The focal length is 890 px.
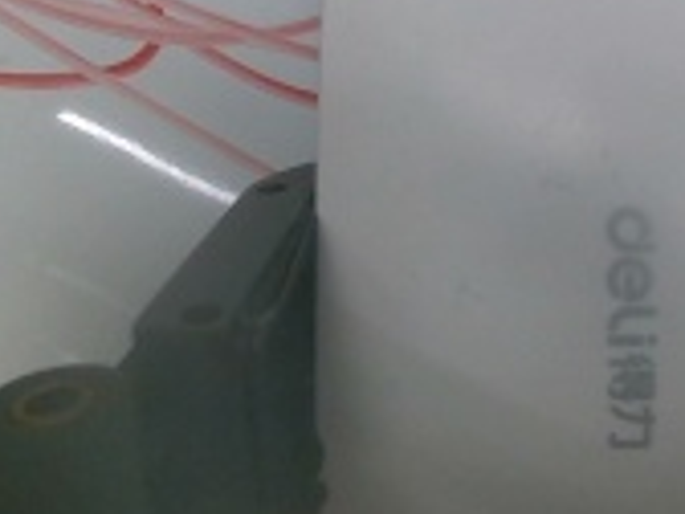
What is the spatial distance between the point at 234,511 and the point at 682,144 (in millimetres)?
51

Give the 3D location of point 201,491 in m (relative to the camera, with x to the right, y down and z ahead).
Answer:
(-0.011, 0.019, 0.078)

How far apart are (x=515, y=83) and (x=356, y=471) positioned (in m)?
0.04

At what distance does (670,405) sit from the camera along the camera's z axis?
8.0cm

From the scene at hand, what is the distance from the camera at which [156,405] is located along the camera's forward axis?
0.08 metres

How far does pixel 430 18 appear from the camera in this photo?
3.33 inches

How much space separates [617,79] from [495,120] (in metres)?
0.01

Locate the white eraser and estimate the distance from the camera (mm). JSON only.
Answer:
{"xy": [625, 185], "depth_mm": 80}

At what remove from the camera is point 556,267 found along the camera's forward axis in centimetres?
8.2

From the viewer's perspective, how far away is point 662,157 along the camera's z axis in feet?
0.26

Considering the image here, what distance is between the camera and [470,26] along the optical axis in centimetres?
8.4

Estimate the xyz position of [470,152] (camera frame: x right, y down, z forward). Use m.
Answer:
(0.012, -0.010, 0.084)

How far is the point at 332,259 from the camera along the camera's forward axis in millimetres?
88

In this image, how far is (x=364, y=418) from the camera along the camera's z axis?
0.09 m
